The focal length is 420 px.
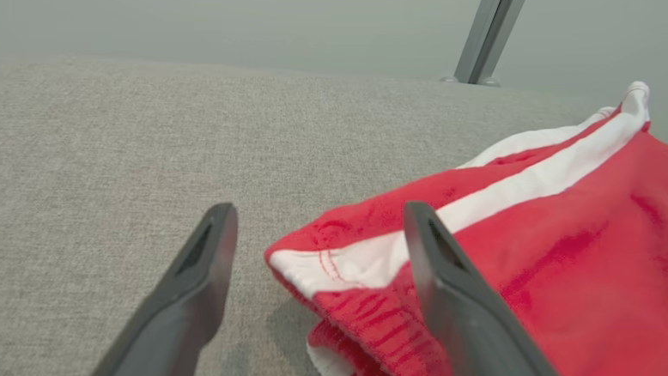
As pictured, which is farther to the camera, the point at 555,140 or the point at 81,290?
the point at 555,140

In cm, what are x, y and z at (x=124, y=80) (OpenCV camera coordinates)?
(-14.3, -7.4, 28.4)

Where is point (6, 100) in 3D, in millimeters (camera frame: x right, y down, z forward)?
(-197, -52, 245)

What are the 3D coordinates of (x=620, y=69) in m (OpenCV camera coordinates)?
(0.472, -0.195, 0.681)

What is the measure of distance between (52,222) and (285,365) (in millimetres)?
117

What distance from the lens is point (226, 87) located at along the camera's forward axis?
292 millimetres

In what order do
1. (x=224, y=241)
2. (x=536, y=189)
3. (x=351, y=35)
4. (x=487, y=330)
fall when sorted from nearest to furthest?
1. (x=487, y=330)
2. (x=224, y=241)
3. (x=536, y=189)
4. (x=351, y=35)

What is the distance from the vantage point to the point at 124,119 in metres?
0.242

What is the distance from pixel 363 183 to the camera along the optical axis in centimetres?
22.0

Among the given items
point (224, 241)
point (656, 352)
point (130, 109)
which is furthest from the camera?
point (130, 109)

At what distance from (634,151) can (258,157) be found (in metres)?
0.224

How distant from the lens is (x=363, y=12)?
577 millimetres

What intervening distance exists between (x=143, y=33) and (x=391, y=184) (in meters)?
0.495

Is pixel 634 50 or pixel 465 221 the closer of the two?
pixel 465 221

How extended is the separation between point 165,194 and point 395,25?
49.1cm

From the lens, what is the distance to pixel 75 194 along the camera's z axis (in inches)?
7.45

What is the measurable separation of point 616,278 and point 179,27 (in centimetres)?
57.1

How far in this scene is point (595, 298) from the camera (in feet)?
0.553

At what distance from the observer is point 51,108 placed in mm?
243

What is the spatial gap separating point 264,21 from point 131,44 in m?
0.186

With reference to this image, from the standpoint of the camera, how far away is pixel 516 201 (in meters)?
0.191

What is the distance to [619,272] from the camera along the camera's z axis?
0.597ft

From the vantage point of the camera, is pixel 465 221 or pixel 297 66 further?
pixel 297 66
